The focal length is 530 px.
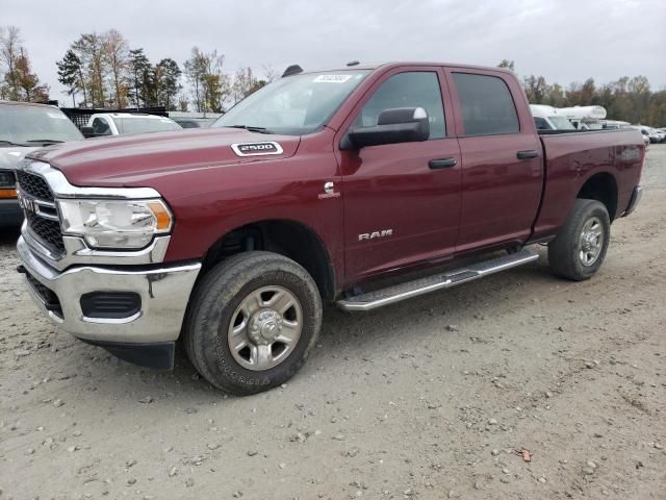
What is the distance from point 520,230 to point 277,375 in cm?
260

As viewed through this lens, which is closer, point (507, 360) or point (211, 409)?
point (211, 409)

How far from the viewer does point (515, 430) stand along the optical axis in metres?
2.76

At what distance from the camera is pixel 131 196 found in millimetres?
2551

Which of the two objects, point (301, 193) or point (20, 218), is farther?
point (20, 218)

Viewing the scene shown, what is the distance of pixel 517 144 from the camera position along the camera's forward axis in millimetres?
4352

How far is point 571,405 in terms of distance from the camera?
299 cm

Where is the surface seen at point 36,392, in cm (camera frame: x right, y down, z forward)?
(-175, 84, 313)

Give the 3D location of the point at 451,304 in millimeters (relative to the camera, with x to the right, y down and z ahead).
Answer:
(1035, 479, 4652)

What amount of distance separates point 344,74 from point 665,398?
2885mm

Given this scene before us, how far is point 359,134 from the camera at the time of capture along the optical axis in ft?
10.5

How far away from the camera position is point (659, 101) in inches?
3135

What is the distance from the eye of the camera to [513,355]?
363 centimetres

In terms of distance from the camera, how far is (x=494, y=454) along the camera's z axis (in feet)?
8.43

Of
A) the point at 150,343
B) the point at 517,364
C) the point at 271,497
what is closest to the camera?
the point at 271,497

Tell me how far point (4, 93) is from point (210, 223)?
156 ft

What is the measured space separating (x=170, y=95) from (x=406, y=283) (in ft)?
187

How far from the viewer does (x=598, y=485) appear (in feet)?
7.74

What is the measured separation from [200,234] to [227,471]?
116 centimetres

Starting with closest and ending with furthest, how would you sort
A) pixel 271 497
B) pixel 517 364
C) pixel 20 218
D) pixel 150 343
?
pixel 271 497 → pixel 150 343 → pixel 517 364 → pixel 20 218

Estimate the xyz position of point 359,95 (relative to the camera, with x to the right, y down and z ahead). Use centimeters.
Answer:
(17, -101, 347)

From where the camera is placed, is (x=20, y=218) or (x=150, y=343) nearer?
(x=150, y=343)

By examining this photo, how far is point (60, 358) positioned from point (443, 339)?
8.73ft
